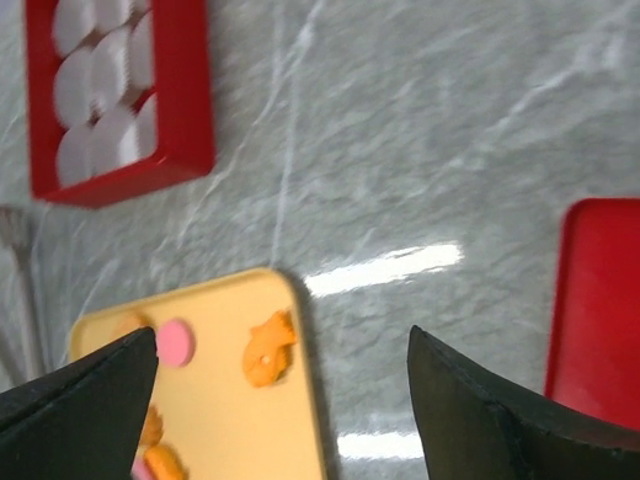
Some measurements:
Input: Would a 40 cm advance of the gripper push its fingertips past the spot where they're even with the pink round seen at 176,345?
Output: Yes.
Input: Which vertical direction in the frame gets the yellow tray seen at 246,444 over to the pink round?
Output: Up.
Input: which way should the gripper go, right or left, to line up with the pink round?
Output: Left.
Input: Considering only horizontal position, should the red box seen at 184,155 be moved right or left to be centred in the frame?
Output: Right.
Input: If we want the gripper farther from the yellow tray seen at 246,444, do we nudge it right or left?
Output: Right.
Input: If the robot picked up the red box seen at 184,155, which way would it have to carry it in the image to reach the yellow tray seen at 246,444, down or up?
Output: Down.
